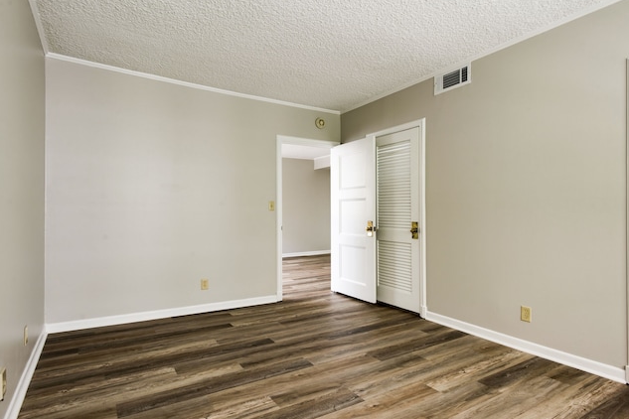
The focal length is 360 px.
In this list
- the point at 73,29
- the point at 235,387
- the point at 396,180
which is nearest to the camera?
the point at 235,387

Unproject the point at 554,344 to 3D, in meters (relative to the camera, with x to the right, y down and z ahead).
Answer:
(1.81, 1.01, 2.69)

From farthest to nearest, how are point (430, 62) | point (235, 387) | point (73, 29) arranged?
point (430, 62) > point (73, 29) > point (235, 387)

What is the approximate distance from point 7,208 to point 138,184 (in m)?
1.90

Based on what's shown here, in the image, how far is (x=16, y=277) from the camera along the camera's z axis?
6.75 feet

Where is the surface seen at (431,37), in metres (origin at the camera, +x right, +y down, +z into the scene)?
(0.96, -1.41, 2.91)

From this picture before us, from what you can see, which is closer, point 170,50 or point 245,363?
point 245,363

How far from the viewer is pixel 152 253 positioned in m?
3.75

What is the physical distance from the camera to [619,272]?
7.71ft

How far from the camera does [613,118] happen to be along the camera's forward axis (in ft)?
7.81

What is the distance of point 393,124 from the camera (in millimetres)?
4188

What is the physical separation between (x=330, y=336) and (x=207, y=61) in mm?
2815

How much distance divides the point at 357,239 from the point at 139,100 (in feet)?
9.74

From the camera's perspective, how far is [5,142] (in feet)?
5.83

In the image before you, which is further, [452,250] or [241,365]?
[452,250]

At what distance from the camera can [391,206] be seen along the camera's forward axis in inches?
167

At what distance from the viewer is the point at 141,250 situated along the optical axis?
3689 mm

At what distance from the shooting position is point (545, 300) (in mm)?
2754

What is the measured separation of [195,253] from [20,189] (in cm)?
198

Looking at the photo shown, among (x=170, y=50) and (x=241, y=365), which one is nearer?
(x=241, y=365)

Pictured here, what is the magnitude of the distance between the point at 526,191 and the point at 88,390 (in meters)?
3.44

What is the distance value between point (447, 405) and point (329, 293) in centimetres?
298

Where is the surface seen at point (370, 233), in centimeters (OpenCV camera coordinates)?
(68, 30, 434)
